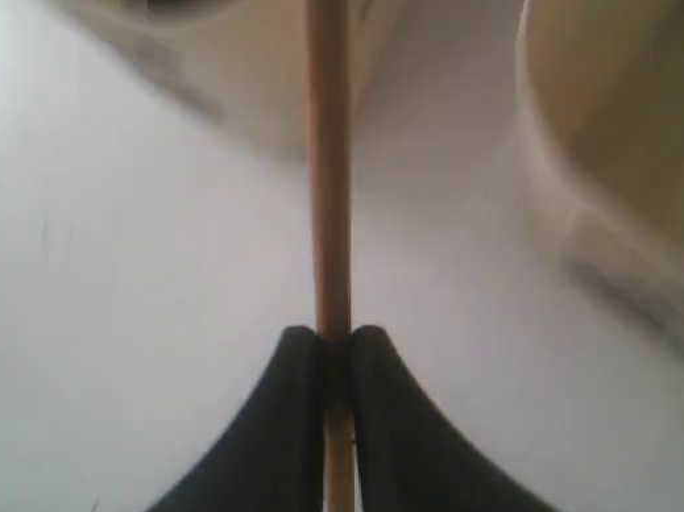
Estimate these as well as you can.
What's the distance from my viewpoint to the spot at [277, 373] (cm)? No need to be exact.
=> 11 cm
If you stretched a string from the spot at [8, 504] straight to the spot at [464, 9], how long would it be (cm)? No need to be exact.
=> 37 cm
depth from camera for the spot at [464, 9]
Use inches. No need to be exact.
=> 15 in
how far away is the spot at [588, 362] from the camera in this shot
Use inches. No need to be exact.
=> 12 in
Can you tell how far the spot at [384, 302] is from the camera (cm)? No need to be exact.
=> 34 cm
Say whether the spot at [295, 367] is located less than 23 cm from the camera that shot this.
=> Yes
